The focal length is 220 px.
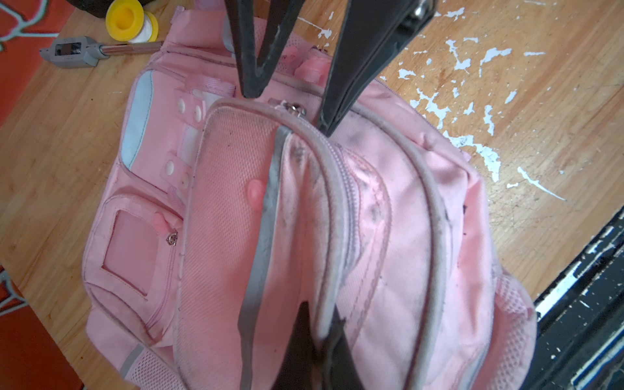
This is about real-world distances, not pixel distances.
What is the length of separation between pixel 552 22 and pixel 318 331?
0.357 meters

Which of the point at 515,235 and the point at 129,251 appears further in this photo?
the point at 129,251

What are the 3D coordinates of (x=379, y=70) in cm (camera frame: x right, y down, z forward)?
(2.7, -4.7, 9.3)

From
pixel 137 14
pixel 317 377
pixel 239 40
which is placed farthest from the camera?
pixel 137 14

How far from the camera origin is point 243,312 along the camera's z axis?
4.32 inches

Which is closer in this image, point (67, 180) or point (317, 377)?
point (317, 377)

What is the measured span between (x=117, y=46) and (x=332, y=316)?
0.442 metres

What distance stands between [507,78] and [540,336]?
25.1 centimetres

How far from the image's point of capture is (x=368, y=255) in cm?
9.1

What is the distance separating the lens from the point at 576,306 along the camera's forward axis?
0.708 ft

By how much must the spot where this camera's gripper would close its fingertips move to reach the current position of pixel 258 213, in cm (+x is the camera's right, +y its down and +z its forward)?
(-3.0, -3.8, 2.2)

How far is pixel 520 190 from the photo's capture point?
0.226 m

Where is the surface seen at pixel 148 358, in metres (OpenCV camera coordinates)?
(-0.183, 0.172, 0.236)

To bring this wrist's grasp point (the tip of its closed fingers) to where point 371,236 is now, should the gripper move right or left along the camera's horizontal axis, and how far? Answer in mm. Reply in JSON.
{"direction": "right", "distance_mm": 24}

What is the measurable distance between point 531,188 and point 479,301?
0.596 ft

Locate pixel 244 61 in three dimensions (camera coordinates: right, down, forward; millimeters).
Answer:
(-36, -59, 110)

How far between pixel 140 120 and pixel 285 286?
0.256 m

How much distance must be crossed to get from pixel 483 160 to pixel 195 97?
0.295m

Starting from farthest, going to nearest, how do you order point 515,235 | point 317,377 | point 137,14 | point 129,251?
1. point 137,14
2. point 129,251
3. point 515,235
4. point 317,377

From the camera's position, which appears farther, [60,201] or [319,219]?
[60,201]

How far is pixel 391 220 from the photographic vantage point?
0.310ft

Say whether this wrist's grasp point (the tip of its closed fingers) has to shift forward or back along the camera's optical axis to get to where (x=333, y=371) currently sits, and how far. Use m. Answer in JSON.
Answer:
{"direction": "back", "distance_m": 0.033}

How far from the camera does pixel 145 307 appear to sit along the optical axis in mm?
231

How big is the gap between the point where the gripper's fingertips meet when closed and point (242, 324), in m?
0.043

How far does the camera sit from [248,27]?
0.102m

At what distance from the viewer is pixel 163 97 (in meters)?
0.227

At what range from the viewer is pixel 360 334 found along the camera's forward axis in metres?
0.089
